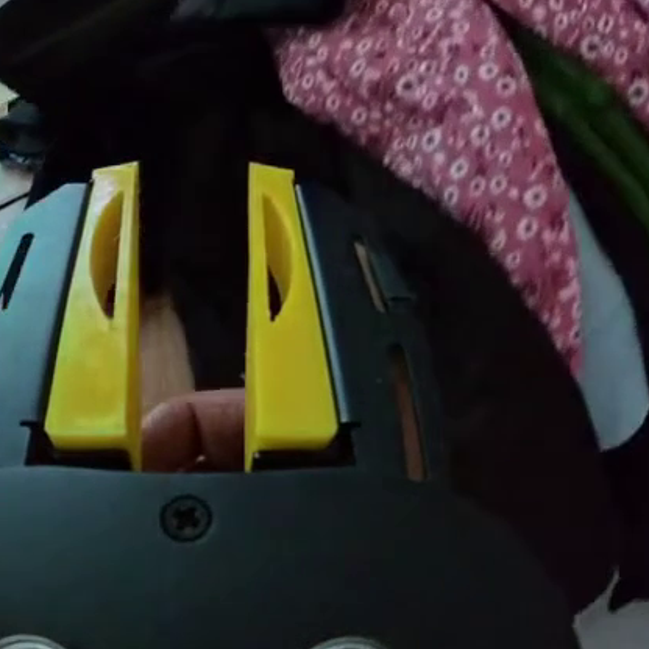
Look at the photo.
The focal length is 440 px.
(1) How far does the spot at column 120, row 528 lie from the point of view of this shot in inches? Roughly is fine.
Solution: 2
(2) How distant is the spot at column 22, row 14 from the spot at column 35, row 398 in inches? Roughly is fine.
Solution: 19
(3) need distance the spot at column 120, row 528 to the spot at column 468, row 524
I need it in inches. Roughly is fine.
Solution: 2
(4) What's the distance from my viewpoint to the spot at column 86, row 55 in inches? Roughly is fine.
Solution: 13
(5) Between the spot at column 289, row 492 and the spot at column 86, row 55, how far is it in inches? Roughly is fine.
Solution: 18
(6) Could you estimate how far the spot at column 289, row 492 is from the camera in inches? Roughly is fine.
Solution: 2
